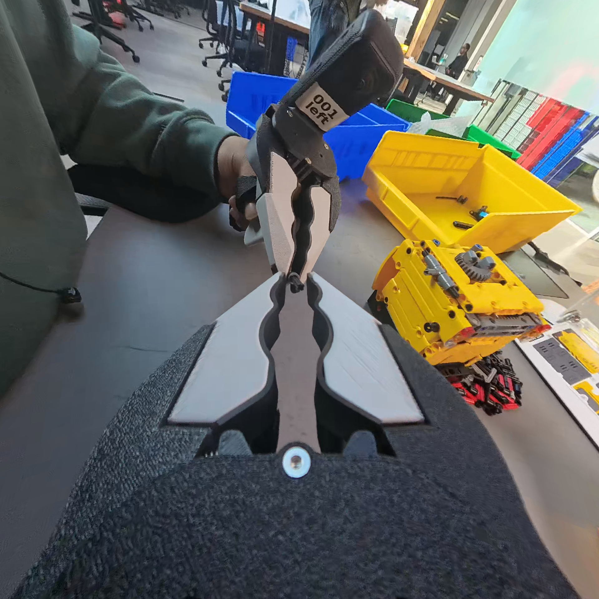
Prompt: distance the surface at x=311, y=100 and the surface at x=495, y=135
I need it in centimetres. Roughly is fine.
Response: Roughly 598 cm.

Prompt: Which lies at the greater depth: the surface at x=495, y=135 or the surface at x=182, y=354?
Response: The surface at x=495, y=135 is the more distant one.

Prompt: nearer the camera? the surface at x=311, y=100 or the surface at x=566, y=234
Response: The surface at x=311, y=100 is closer to the camera.

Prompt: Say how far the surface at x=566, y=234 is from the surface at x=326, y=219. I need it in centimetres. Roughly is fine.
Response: I get 407 cm.

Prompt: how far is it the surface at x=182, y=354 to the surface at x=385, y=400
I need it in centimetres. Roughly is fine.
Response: approx 6 cm

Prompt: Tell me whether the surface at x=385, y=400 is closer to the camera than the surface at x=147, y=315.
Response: yes

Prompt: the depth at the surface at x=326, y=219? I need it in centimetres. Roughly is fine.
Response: 21 cm or so.

